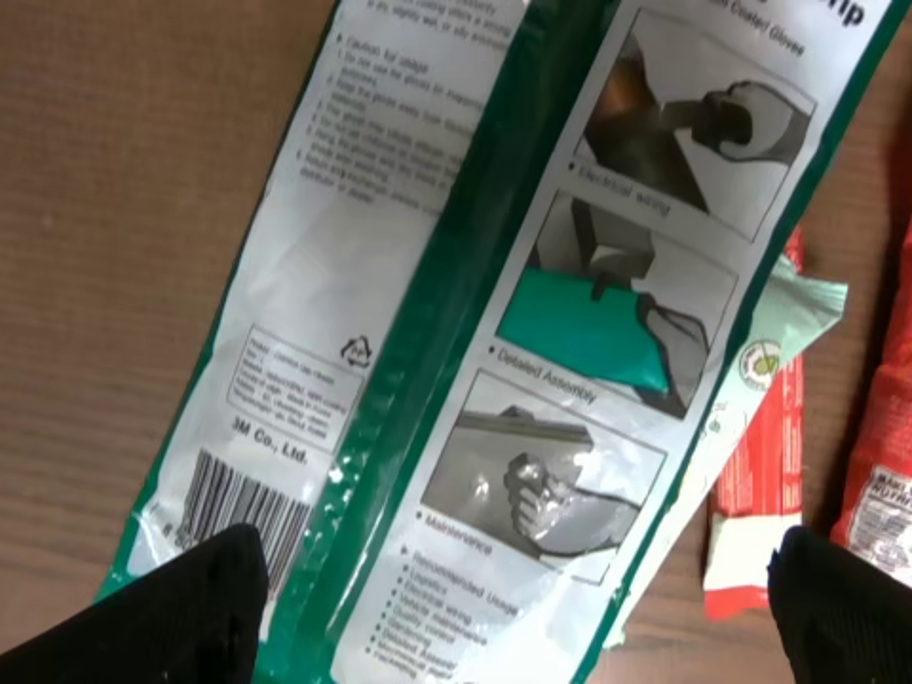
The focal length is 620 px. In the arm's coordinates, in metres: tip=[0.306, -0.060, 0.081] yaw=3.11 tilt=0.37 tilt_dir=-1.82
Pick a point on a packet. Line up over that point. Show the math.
Packet: at (447, 474)
Spot straight below the gripper: (490, 455)
Offset right in the image ~ -0.011 m
Offset up in the image ~ -0.005 m
Image right, in the arm's axes = (cos(yaw), sin(yaw)) = (cos(3.11), sin(3.11)) = (-1.000, 0.032)
Image up, in the arm's axes = (-sin(yaw), cos(yaw)) = (-0.032, -1.000)
Move = offset right * image right + offset up * image up = -0.011 * (-1.000, 0.032) + (-0.005) * (-0.032, -1.000) = (0.011, 0.005) m
Target = tip + move = (0.306, -0.060) + (0.011, 0.005) = (0.317, -0.055) m
Length of the move = sqrt(0.011**2 + 0.005**2) = 0.012 m
Already lined up (within 0.02 m)? 0.012 < 0.02, so yes
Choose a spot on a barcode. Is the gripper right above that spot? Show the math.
Barcode: at (228, 502)
Spot straight below the gripper: (490, 455)
Offset right in the image ~ -0.070 m
Offset up in the image ~ -0.016 m
Image right, in the arm's axes = (cos(yaw), sin(yaw)) = (cos(3.11), sin(3.11)) = (-1.000, 0.032)
Image up, in the arm's axes = (-sin(yaw), cos(yaw)) = (-0.032, -1.000)
Move = offset right * image right + offset up * image up = -0.070 * (-1.000, 0.032) + (-0.016) * (-0.032, -1.000) = (0.071, 0.014) m
Target = tip + move = (0.306, -0.060) + (0.071, 0.014) = (0.377, -0.046) m
Length of the move = sqrt(0.071**2 + 0.014**2) = 0.072 m
Lined up (within 0.02 m)? 0.072 >= 0.02, so no
